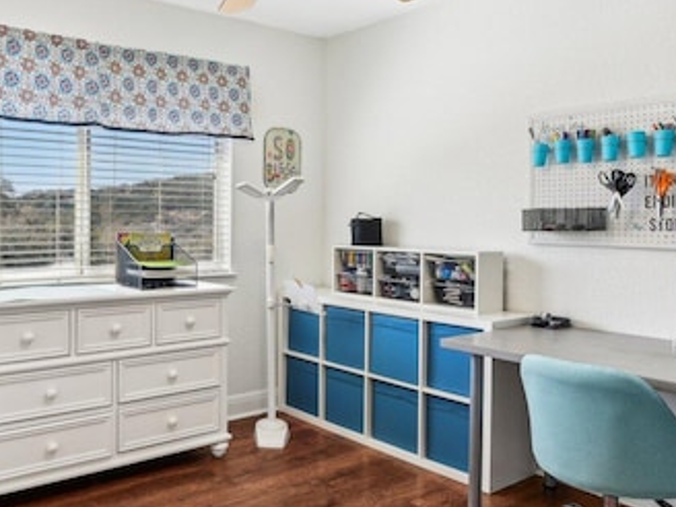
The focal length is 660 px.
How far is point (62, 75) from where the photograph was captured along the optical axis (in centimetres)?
317

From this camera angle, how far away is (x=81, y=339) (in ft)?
9.54

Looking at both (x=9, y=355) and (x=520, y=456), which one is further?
(x=520, y=456)

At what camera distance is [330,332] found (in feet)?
13.0

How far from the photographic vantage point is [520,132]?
3.54 metres

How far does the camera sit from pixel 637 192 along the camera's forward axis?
3.16m

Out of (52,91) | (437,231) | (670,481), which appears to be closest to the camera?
(670,481)

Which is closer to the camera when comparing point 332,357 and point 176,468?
point 176,468

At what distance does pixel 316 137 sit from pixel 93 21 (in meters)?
1.69

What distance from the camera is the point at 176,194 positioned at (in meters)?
3.81

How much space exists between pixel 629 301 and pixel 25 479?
277cm

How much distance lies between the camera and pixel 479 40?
3.69 m

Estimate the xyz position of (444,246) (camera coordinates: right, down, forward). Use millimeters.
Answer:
(574, -47, 3890)

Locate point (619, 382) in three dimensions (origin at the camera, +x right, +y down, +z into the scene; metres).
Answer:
(0.85, 0.40, 2.25)

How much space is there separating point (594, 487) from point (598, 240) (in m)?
1.26

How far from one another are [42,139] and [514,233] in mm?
2493

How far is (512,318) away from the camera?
131 inches

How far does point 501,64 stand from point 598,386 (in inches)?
76.0

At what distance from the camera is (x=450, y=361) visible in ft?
11.2

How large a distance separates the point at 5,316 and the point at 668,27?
309cm

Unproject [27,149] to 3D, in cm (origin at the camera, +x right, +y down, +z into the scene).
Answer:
(-159, -53, 316)

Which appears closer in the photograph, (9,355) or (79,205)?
(9,355)

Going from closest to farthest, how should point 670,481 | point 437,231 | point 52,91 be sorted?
point 670,481 → point 52,91 → point 437,231
